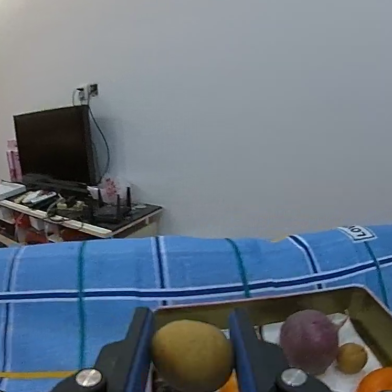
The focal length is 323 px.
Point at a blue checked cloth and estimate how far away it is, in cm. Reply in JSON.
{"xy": [32, 297], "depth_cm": 28.2}
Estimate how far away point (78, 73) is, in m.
1.628
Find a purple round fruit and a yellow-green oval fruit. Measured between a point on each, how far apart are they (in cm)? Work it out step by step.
Purple round fruit: at (308, 342), depth ≈ 21.7 cm
Yellow-green oval fruit: at (192, 356), depth ≈ 9.8 cm
Offset in the image plane ≈ 9.5 cm
Depth offset = 21.7 − 9.8 = 11.9 cm
Straight-line distance = √(offset in the image plane² + depth offset²) = √(9.5² + 11.9²) = 15.2 cm
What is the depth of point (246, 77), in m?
1.171
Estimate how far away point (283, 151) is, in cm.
120.9
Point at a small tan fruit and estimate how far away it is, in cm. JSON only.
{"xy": [352, 358], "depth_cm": 22.4}
